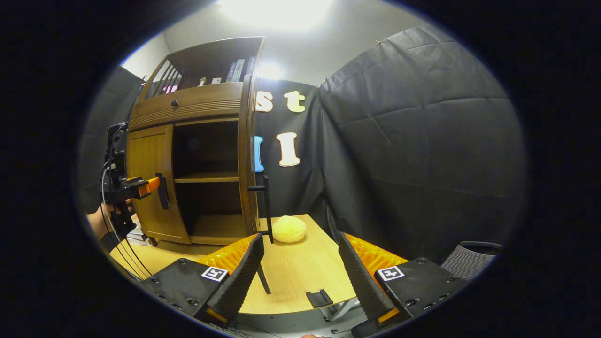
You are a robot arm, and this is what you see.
Q: Which lies at a shorter distance from the camera: the point at [284, 143] or the point at [399, 217]? Reply in plain English.
A: Looks like the point at [399, 217].
Q: From where this photo was taken, how far away is the point at [380, 118]? Reply in plain English.
A: 681 millimetres, roughly.
Q: What's the range from the camera to the point at [323, 226]? Reply in plain English.
A: I'd estimate 1238 millimetres.
Q: Need to know the nearer one: the point at [232, 118] or the point at [316, 91]. Reply in plain English.
A: Pretty sure it's the point at [232, 118].
Q: How far do you reckon the point at [316, 91] is from the point at [323, 226]? Reply in plain English.
A: The distance is about 1565 millimetres.
Q: Looking at this photo, what's the depth of the point at [410, 251]? Reply in plain English.
A: 494 millimetres or so.
Q: The point at [284, 143] and the point at [399, 217]: distance? Reply in plain English.
A: About 1105 millimetres, straight-line.
Q: Not the pixel distance, the real one: how far is the point at [410, 251] from the point at [232, 118]? Reply in plain English.
A: Approximately 1002 millimetres.
